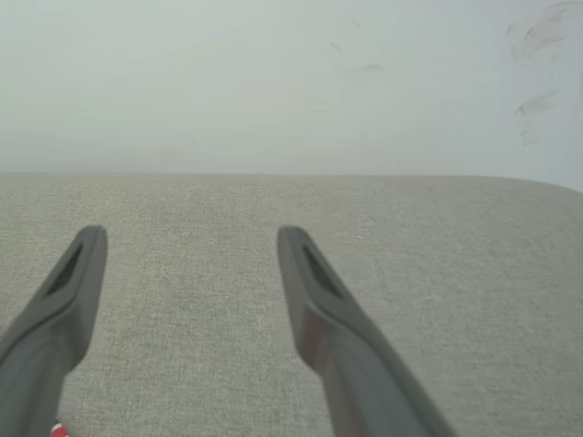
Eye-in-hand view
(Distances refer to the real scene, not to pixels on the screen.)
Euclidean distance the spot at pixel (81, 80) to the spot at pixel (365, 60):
37 cm
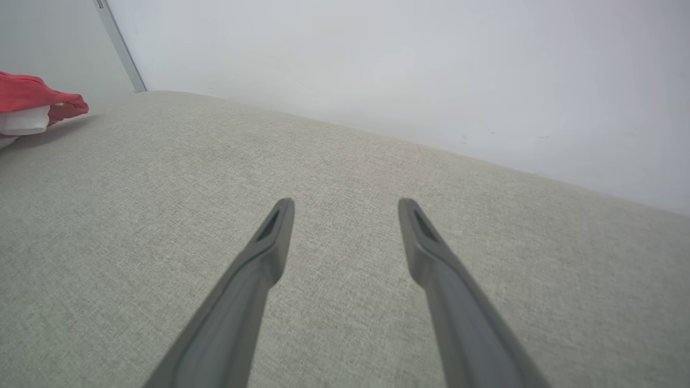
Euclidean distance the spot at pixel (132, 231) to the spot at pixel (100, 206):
6 cm
